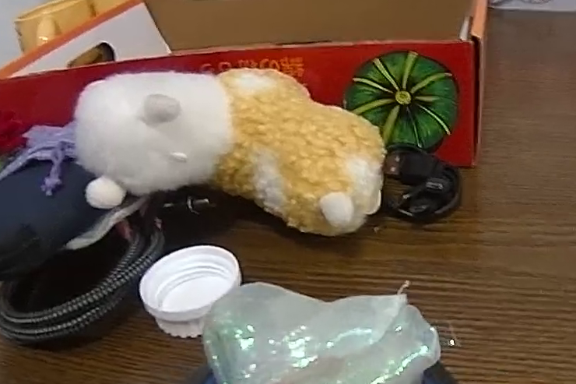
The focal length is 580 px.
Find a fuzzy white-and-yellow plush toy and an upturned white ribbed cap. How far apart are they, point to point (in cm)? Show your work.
Fuzzy white-and-yellow plush toy: pixel (235, 145), depth ≈ 24.2 cm
Upturned white ribbed cap: pixel (189, 284), depth ≈ 22.3 cm
Offset across the image ≈ 5.9 cm
Depth offset = 24.2 - 22.3 = 1.9 cm
Straight-line distance = √(offset across the image² + depth offset²) = √(5.9² + 1.9²) = 6.2 cm
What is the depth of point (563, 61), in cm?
42.9
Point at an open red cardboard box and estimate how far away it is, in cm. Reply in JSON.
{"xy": [317, 70], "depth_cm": 28.6}
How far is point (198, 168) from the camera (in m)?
0.236
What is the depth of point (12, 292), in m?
0.235
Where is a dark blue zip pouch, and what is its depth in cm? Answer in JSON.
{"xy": [8, 231], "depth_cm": 20.4}
